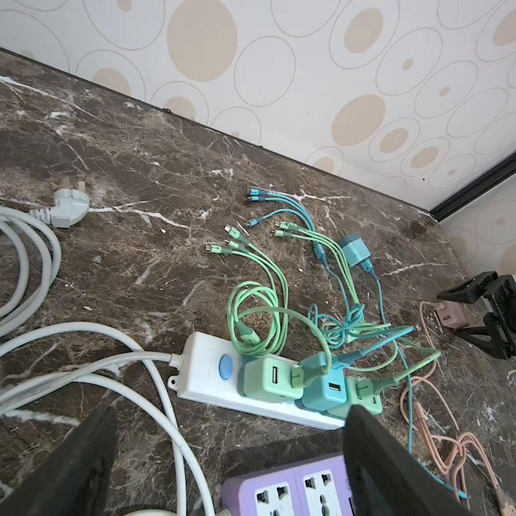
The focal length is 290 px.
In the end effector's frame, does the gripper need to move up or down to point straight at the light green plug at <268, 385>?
For pointing at the light green plug at <268, 385>, the required vertical shift in the end effector's frame is down.
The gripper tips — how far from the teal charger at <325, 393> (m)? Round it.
The straight-line distance between the gripper tips and the teal charger at <325, 393> is 0.19 m.
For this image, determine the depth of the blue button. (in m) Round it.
The distance from the camera to the blue button is 0.27 m.
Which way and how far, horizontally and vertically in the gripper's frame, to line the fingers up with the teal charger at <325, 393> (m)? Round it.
To center the teal charger at <325, 393> on the tool axis, the gripper moves 0.09 m to the right and 0.12 m down.
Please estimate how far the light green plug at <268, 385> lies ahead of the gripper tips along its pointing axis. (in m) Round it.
Only counting the approach direction, the light green plug at <268, 385> is forward of the fingertip plane by 0.10 m.
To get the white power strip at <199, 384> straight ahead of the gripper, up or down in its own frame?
For pointing at the white power strip at <199, 384>, the required vertical shift in the gripper frame is down.
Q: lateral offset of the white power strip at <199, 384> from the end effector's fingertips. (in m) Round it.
The lateral shift required before the jaws line up with the white power strip at <199, 384> is 0.02 m to the left.
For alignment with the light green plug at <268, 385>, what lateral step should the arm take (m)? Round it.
Laterally, the light green plug at <268, 385> lies away from the gripper tips by 0.03 m to the right.
